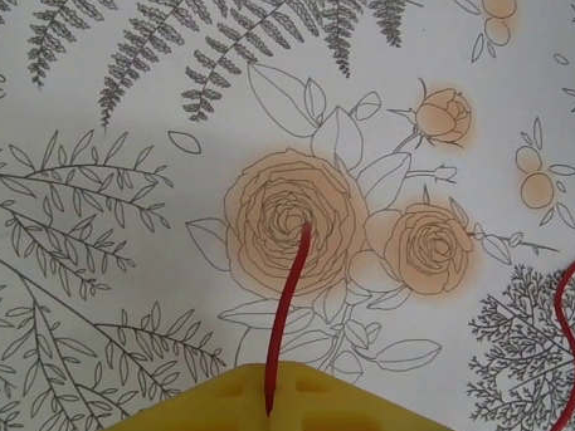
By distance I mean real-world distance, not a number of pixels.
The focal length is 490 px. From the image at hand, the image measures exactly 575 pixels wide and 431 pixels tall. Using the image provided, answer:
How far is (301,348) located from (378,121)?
67mm

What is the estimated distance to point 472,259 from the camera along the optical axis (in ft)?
0.483

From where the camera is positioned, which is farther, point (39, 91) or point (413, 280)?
point (413, 280)

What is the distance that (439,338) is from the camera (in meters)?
0.142

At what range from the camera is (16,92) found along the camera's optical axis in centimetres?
11.3

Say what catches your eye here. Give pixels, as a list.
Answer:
- single red wire (288, 290)

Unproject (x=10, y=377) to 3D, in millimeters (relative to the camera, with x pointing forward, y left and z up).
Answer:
(108, 63, -37)

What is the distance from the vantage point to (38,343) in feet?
0.361

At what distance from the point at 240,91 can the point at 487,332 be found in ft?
0.326

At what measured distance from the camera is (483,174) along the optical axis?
15.1 cm

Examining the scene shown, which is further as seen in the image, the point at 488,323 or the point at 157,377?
the point at 488,323

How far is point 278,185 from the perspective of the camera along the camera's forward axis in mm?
131

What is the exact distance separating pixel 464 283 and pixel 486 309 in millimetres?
11

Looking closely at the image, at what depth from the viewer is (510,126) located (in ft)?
0.509

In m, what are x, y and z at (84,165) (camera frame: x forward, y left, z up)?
(0.116, 0.049, 0.012)

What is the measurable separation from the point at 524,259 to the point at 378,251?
4.9 cm

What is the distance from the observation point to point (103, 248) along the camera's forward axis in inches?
4.57
